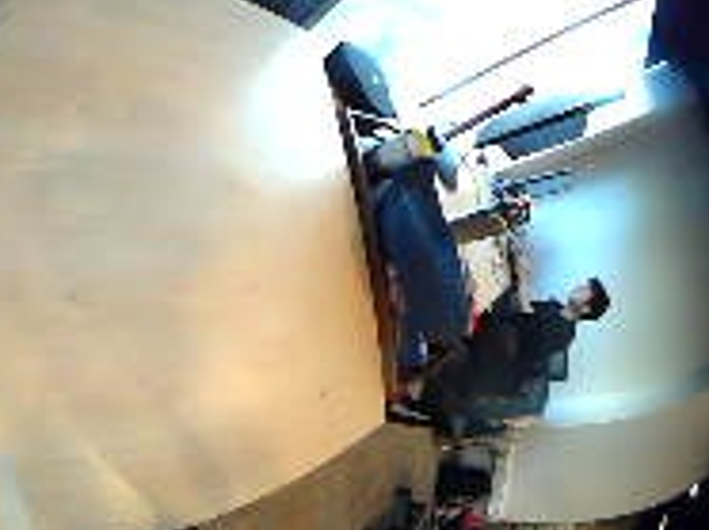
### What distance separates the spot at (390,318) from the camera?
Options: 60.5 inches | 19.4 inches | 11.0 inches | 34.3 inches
19.4 inches

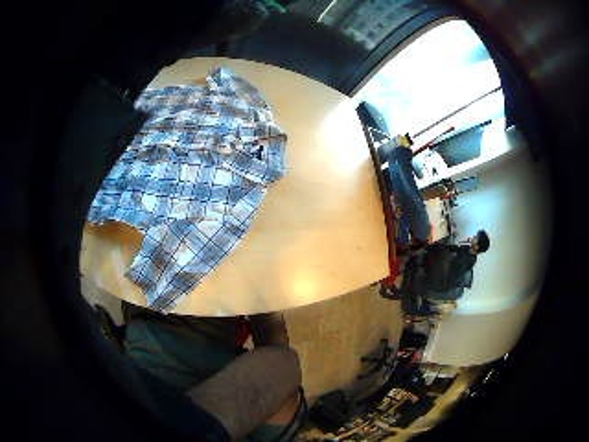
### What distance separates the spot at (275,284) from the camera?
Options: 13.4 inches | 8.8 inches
8.8 inches

